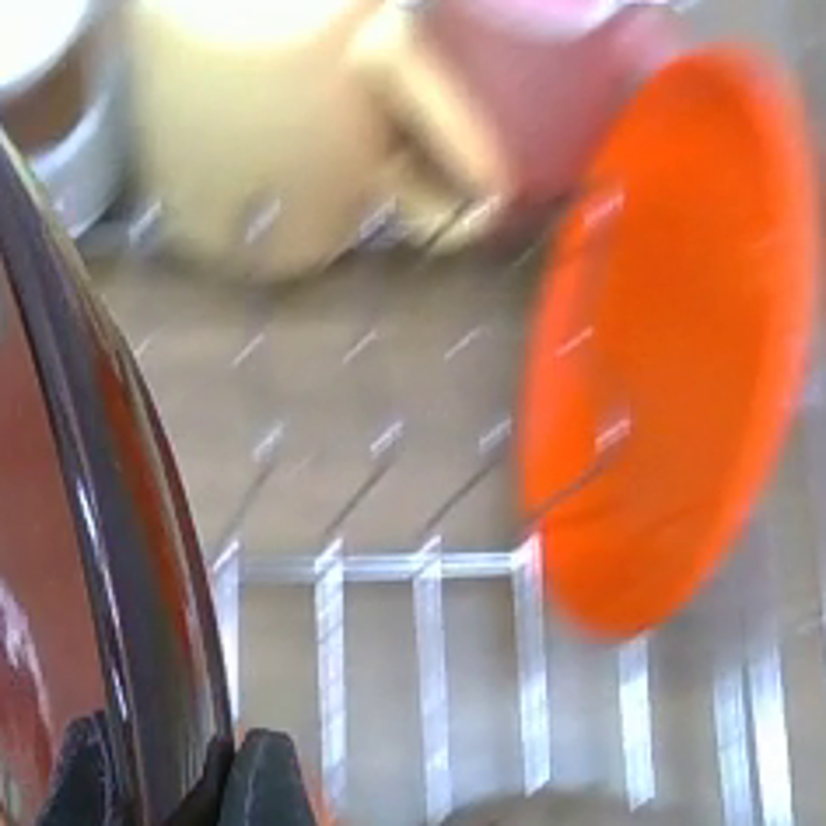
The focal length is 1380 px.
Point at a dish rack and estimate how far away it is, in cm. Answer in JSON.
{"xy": [334, 414], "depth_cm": 44.9}
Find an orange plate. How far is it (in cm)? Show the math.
Position in the image: (670, 348)
Edges: (598, 631), (744, 47)
Apparent size = √((744 - 598)² + (631 - 47)²) = 602 px
Actual size ≈ 14.7 cm
Distance from the camera = focal length × actual size / apparent size = 1380 × 14.7 / 602 = 33.7 cm
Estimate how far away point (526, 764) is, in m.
0.426
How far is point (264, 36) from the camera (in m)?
0.344
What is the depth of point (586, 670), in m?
0.431
